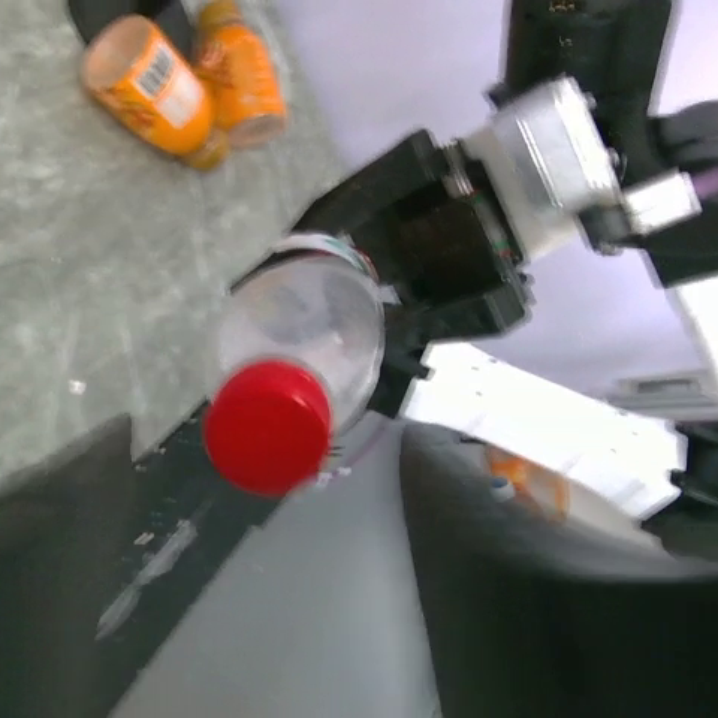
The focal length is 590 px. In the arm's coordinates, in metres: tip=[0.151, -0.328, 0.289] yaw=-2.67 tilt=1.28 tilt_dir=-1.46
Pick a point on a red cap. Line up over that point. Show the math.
Red cap: at (269, 415)
Going straight down, the gripper lands at: (266, 432)
Error right in the image ≈ -0.010 m
Error up in the image ≈ 0.003 m
Image right, in the arm's axes = (cos(yaw), sin(yaw)) = (cos(-2.67), sin(-2.67)) = (-0.891, -0.454)
Image up, in the arm's axes = (-sin(yaw), cos(yaw)) = (0.454, -0.891)
Move = error right · image right + error up · image up = -0.010 · (-0.891, -0.454) + 0.003 · (0.454, -0.891) = (0.010, 0.002) m
Target = tip + move = (0.151, -0.328) + (0.010, 0.002) = (0.161, -0.326) m
Length of the move = √(0.010² + 0.002²) = 0.010 m
Lined up before moving (within 0.02 m)? 0.010 < 0.02, so yes
